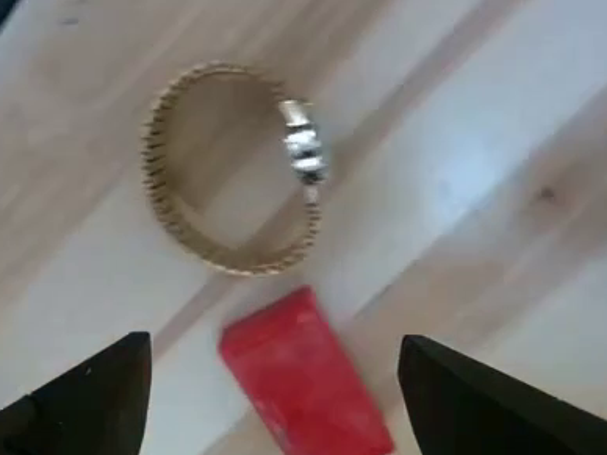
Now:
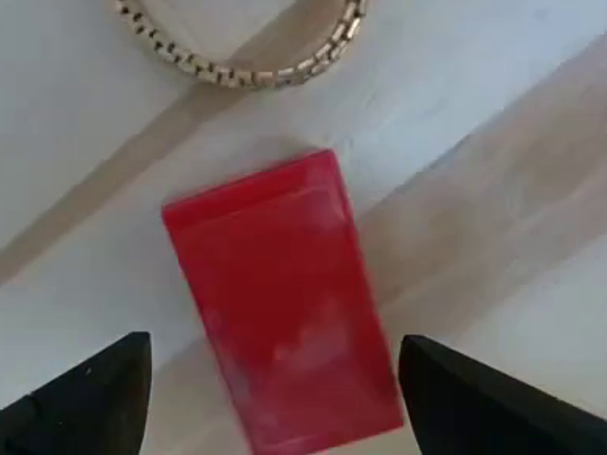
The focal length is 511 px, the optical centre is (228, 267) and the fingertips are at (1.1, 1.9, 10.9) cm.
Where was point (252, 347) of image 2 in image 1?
[284, 421]
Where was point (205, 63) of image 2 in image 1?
[223, 266]
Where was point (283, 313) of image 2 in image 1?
[298, 399]
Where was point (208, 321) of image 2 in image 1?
[256, 404]
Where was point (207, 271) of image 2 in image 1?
[247, 379]
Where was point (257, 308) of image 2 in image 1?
[282, 398]
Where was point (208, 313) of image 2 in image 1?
[255, 400]
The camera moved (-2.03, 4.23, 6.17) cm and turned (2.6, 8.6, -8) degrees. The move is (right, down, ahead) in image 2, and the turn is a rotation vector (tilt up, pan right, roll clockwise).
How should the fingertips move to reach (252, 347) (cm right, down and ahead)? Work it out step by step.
Match in image 1: (284, 421)
Lens distortion: small
With the camera's turn undone = (284, 421) rotated by (-2.6, -8.6, 8) degrees = (184, 447)
Shift in y = 447 - 347 = 100 px
Pixels from centre = 447 - 267 = 180 px
Depth = (focal length · move down - pixels from centre · move ahead) / shift = (511 · 4.23 - 180 · 6.17) / 100 = (2161.53 - 1110.6) / 100 = 1050.93 / 100 = 10.5 cm
Right of the camera = (x - centre x) · depth / focal length = (252 - 228) · 10.5 / 511 = 0.5 cm
Down from the camera = (y - centre y) · depth / focal length = (347 - 267) · 10.5 / 511 = 1.6 cm
From the fingertips = (right, down, depth) - fingertips = (0.5, 1.6, 10.5) - (1.1, 1.9, 10.9) = (-0.6, -0.3, -0.4) cm
Between the fingers? yes
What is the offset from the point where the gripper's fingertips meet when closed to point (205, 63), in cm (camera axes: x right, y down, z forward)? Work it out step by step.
Match in image 1: (223, 266)
Lens distortion: small
With the camera's turn undone = (223, 266) rotated by (-2.6, -8.6, 8) degrees = (144, 283)
Shift in y = 283 - 63 = 220 px
Pixels from centre = 283 - 267 = 16 px
Depth = (focal length · move down - pixels from centre · move ahead) / shift = (511 · 4.23 - 16 · 6.17) / 220 = (2161.53 - 98.72) / 220 = 2062.81 / 220 = 9.4 cm
Right of the camera = (x - centre x) · depth / focal length = (205 - 228) · 9.4 / 511 = -0.4 cm
Down from the camera = (y - centre y) · depth / focal length = (63 - 267) · 9.4 / 511 = -3.8 cm
From the fingertips = (right, down, depth) - fingertips = (-0.4, -3.8, 9.4) - (1.1, 1.9, 10.9) = (-1.5, -5.7, -1.5) cm
Between the fingers? no
